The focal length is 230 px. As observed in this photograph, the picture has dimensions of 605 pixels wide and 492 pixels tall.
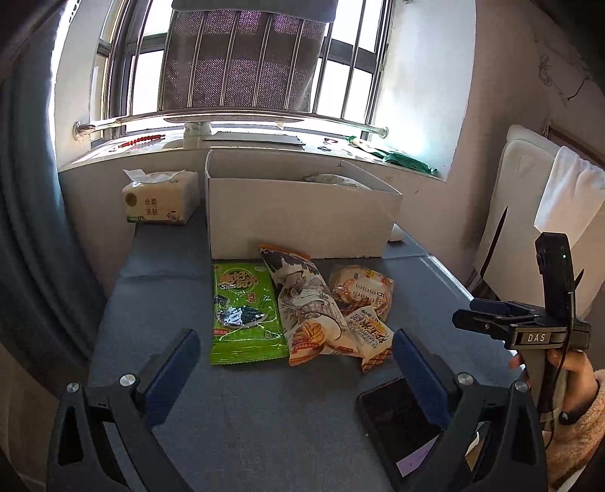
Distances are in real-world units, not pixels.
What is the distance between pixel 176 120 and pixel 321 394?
0.976 m

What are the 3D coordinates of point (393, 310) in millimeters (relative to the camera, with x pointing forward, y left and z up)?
(289, -127, -64)

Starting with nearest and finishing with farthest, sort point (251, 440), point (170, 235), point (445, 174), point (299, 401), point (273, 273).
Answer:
1. point (251, 440)
2. point (299, 401)
3. point (273, 273)
4. point (170, 235)
5. point (445, 174)

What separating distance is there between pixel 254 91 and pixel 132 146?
511 millimetres

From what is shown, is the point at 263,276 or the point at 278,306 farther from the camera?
the point at 263,276

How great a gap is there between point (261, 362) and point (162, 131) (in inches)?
39.01

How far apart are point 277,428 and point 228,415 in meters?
0.042

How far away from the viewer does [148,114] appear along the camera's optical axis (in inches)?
24.03

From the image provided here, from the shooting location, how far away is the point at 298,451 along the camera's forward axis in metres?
0.139

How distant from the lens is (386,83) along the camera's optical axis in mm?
830

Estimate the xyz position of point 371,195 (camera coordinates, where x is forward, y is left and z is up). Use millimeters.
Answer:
(311, -104, 95)

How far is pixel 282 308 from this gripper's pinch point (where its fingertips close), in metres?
0.106

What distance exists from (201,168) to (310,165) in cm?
23.4

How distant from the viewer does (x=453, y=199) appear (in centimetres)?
72.3

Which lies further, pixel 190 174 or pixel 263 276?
pixel 190 174

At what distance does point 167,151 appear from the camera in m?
0.396

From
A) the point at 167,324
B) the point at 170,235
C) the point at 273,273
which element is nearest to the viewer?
the point at 167,324

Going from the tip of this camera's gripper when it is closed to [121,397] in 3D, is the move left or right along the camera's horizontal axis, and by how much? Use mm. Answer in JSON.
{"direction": "left", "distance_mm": 58}

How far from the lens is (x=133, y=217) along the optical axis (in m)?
0.353

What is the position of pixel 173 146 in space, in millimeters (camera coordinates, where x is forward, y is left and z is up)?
(446, 298, 277)

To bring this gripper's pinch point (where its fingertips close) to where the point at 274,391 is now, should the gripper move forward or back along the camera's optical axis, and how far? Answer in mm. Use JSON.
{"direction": "forward", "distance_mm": 51}

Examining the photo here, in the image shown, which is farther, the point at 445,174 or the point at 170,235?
the point at 445,174

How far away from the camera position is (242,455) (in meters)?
0.129

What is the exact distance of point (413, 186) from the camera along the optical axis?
639 mm

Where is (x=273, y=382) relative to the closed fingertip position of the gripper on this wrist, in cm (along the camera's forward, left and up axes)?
(5.9, 2.2, -7.3)

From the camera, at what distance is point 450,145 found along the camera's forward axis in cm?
60.8

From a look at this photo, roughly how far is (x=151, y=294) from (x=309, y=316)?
0.637 feet
